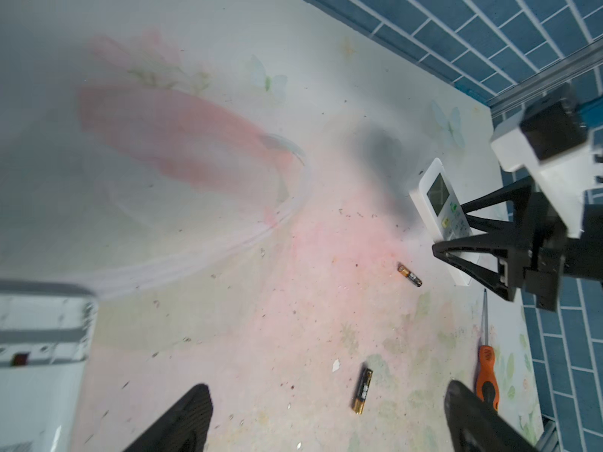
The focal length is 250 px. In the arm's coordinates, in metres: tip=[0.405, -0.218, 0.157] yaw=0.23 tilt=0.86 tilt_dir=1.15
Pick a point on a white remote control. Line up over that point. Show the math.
White remote control: at (439, 196)
Where the gripper would land: (220, 341)
Gap right in the image ~ 0.179 m
Gap up in the image ~ 0.125 m
Image right, in the arm's axes = (cos(yaw), sin(yaw)) = (cos(0.23), sin(0.23)) = (0.974, 0.228)
Image up, in the arm's axes = (-sin(yaw), cos(yaw)) = (-0.228, 0.974)
Move = gap right * image right + gap up * image up = 0.179 * (0.974, 0.228) + 0.125 * (-0.228, 0.974) = (0.146, 0.163) m
Target = tip + move = (0.405, -0.218) + (0.146, 0.163) = (0.551, -0.055) m
Length of the move = sqrt(0.146**2 + 0.163**2) = 0.219 m
Lined up to begin with (within 0.02 m)? 0.219 >= 0.02, so no
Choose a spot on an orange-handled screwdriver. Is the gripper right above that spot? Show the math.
Orange-handled screwdriver: at (487, 372)
Where the gripper would land: (220, 341)
Gap right in the image ~ 0.416 m
Gap up in the image ~ -0.082 m
Image right, in the arm's axes = (cos(yaw), sin(yaw)) = (cos(0.23), sin(0.23)) = (0.974, 0.228)
Image up, in the arm's axes = (-sin(yaw), cos(yaw)) = (-0.228, 0.974)
Move = gap right * image right + gap up * image up = 0.416 * (0.974, 0.228) + (-0.082) * (-0.228, 0.974) = (0.424, 0.015) m
Target = tip + move = (0.405, -0.218) + (0.424, 0.015) = (0.829, -0.203) m
Length of the move = sqrt(0.424**2 + 0.015**2) = 0.424 m
Lined up (within 0.02 m)? 0.424 >= 0.02, so no
